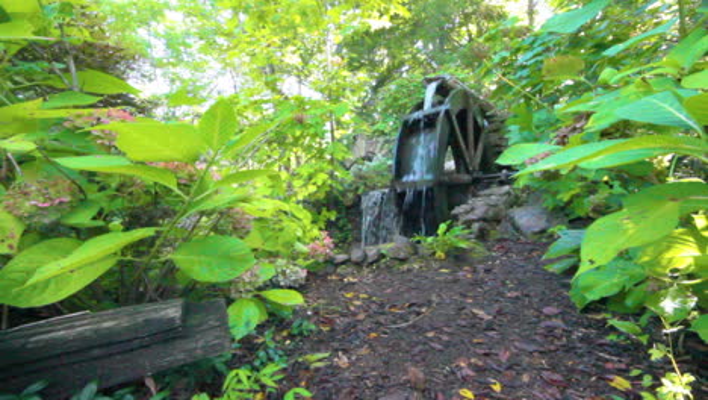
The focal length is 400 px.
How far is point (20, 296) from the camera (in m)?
1.018
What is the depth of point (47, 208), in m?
1.076
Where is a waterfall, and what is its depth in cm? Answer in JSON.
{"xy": [378, 217], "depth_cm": 470.2}
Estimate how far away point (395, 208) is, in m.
4.650
